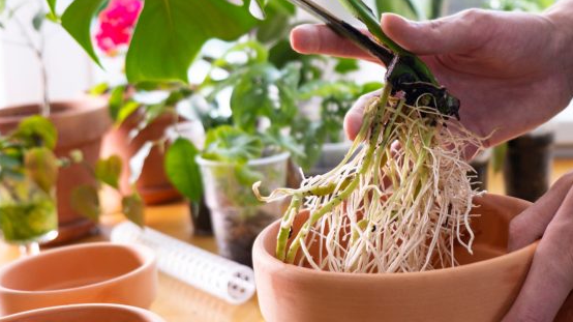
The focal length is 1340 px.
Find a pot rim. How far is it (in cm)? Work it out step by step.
Pixel: (389, 276)
Endpoints: (255, 264), (531, 255)
Apparent span = √((531 - 255)² + (264 - 255)²) = 276 px
Real span ≈ 15.0 cm
Distance = focal length × real span / apparent span = 1340 × 15.0 / 276 = 72.8 cm
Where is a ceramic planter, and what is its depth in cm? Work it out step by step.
Pixel: (71, 138)
Endpoints: (19, 106), (93, 228)
Apparent span = √((93 - 19)² + (228 - 106)²) = 143 px
Real span ≈ 14.1 cm
Distance = focal length × real span / apparent span = 1340 × 14.1 / 143 = 132.1 cm
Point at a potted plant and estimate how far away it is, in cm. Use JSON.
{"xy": [35, 181], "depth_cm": 123.0}
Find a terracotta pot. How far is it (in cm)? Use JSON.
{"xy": [76, 279], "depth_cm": 100.8}
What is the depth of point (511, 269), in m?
0.728
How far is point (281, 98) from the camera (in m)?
1.263
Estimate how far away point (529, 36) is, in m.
0.941
